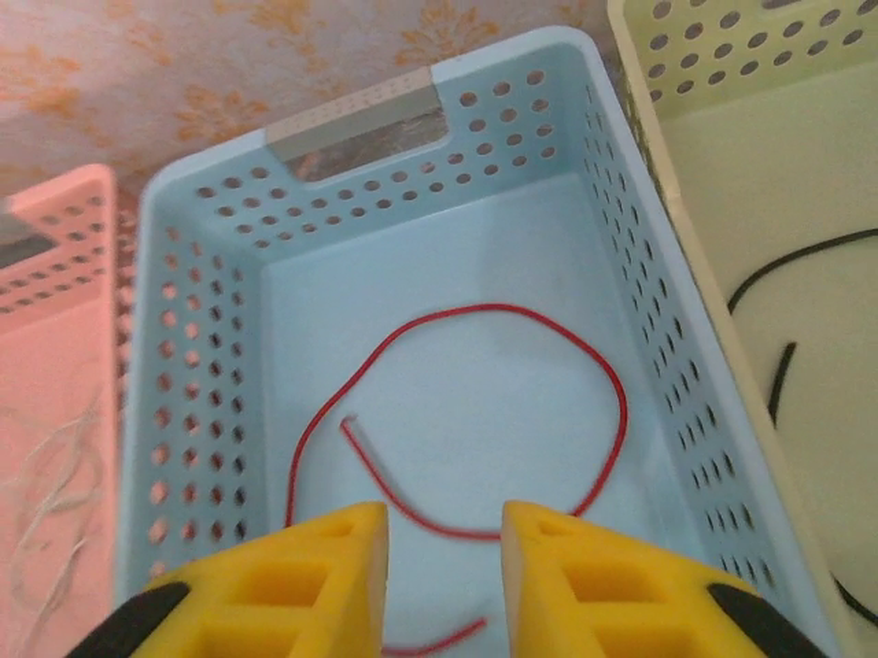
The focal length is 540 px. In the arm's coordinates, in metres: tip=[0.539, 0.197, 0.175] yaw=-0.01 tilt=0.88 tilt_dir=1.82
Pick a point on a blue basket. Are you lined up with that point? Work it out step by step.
Blue basket: pixel (192, 411)
Spot straight below the gripper: (549, 535)
Offset right in the picture ≈ -0.145 m
Offset up in the picture ≈ 0.051 m
Picture right, in the arm's axes = (cos(yaw), sin(yaw)) = (cos(-0.01), sin(-0.01)) = (1.000, -0.010)
Picture up, in the arm's axes = (-sin(yaw), cos(yaw)) = (0.010, 1.000)
Move = offset right × picture right + offset up × picture up = -0.145 × (1.000, -0.010) + 0.051 × (0.010, 1.000) = (-0.144, 0.052) m
Target = tip + move = (0.539, 0.197) + (-0.144, 0.052) = (0.395, 0.249) m
Distance to move = √((-0.144)² + 0.052²) = 0.153 m
Lined up (within 0.02 m)? 0.153 ≥ 0.02, so no
